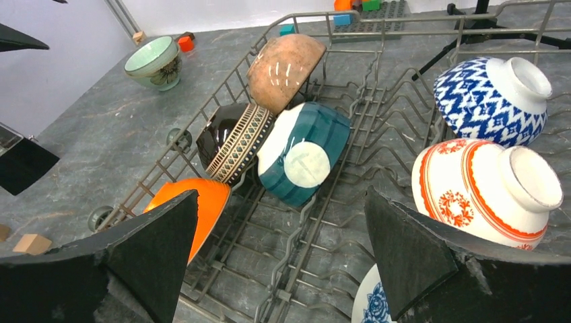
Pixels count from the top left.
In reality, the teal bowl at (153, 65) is 9.9 centimetres wide.
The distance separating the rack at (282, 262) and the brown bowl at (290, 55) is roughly 23.6 centimetres.
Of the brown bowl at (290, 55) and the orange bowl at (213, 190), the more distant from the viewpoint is the brown bowl.
